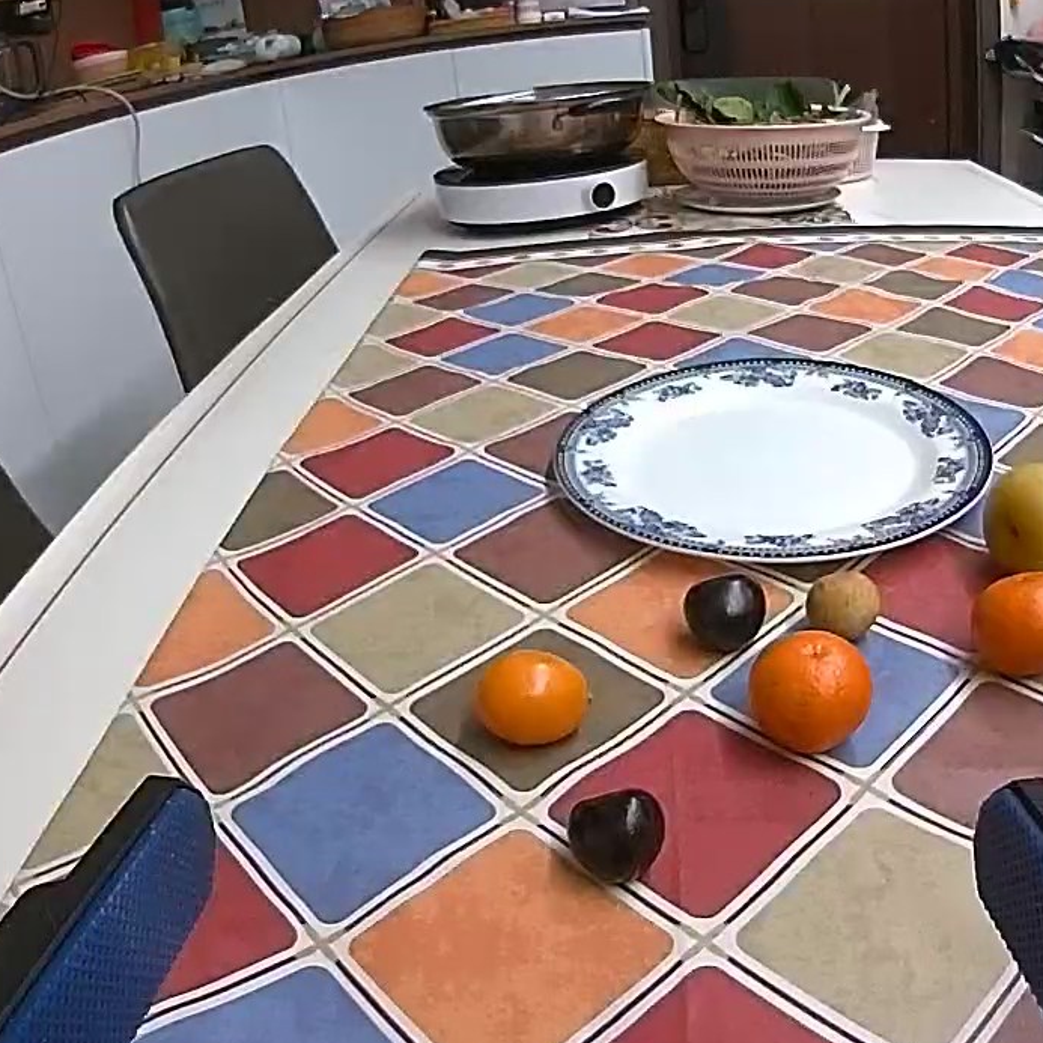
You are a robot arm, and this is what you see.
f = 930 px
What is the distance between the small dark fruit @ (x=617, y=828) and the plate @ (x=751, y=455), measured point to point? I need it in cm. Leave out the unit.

26

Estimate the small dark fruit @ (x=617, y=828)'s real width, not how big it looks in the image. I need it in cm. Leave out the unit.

3

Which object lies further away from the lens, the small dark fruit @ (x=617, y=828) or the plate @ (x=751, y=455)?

plate

